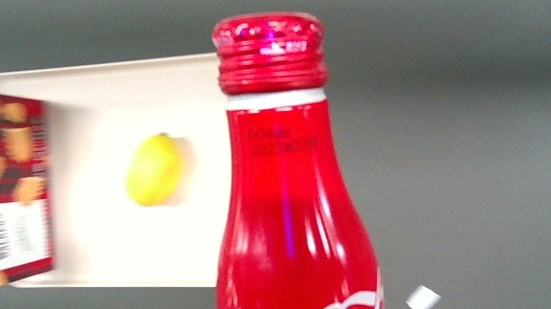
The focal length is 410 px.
1. From end to end, how long is the lemon? Answer in cm.
7.8
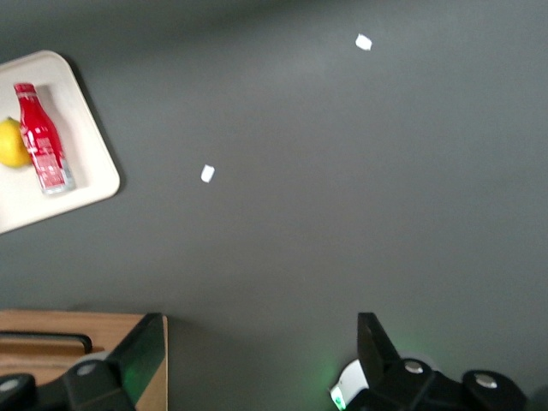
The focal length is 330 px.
2. From end to end, how long is the red bottle? Answer in cm.
19.1
